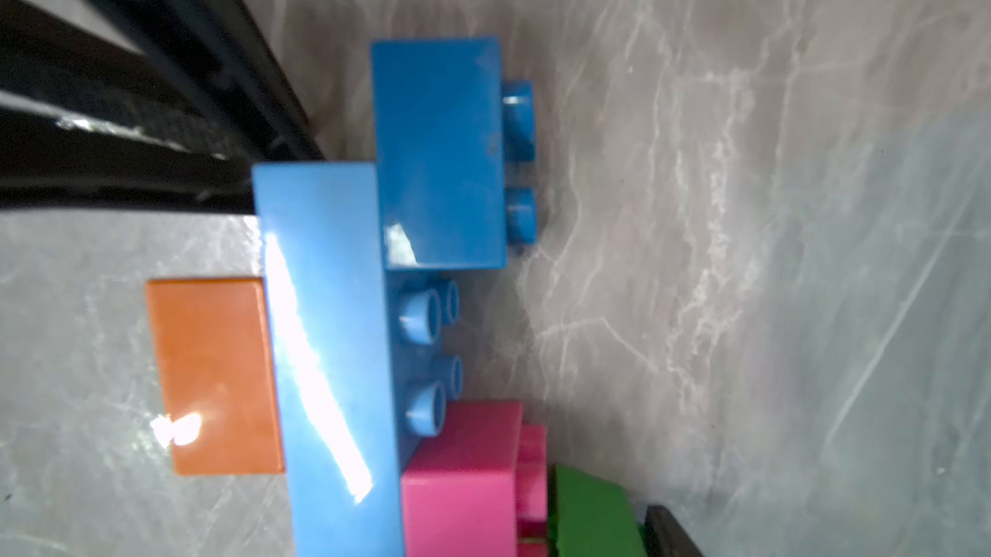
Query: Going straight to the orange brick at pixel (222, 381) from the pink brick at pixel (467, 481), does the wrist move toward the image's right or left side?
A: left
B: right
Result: A
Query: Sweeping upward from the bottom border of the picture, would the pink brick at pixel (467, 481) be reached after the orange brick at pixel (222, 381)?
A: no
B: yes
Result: A
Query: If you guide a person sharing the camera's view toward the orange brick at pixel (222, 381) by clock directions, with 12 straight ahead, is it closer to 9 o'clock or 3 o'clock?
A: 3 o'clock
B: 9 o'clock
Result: B
